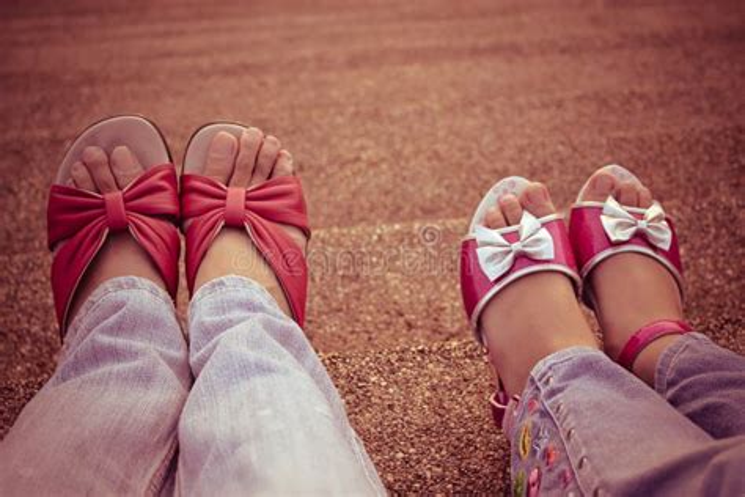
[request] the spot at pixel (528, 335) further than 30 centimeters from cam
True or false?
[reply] true
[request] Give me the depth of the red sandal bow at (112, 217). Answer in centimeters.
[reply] Roughly 69.1 centimeters from the viewpoint.
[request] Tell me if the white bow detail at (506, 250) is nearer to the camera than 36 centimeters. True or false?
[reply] false
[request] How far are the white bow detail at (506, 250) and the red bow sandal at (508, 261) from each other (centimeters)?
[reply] 1.0 centimeters or so.
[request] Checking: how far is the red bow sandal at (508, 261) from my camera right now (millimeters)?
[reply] Maybe 664 millimeters.
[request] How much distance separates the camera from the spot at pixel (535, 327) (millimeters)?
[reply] 621 millimeters from the camera.
